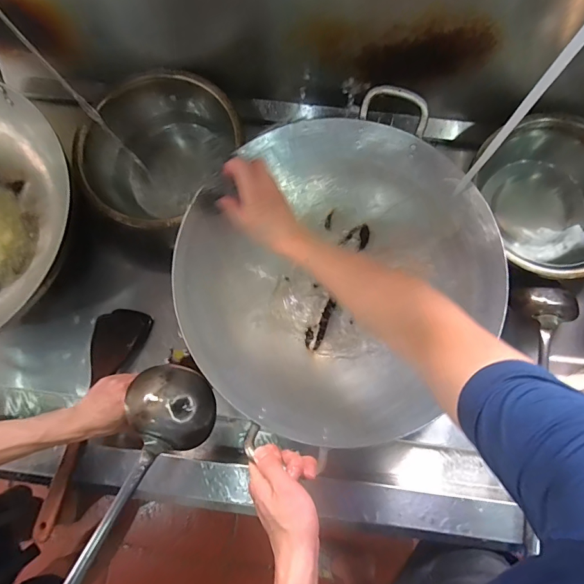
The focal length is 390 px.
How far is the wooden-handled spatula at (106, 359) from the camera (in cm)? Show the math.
Opposite edges: (146, 313), (34, 539)
True size ≈ 43.2 cm
Size in the image = √((146 − 34)² + (539 − 313)²) = 252 px
Distance = focal length × true size / size in the image = 390 × 43.2 / 252 = 66.9 cm
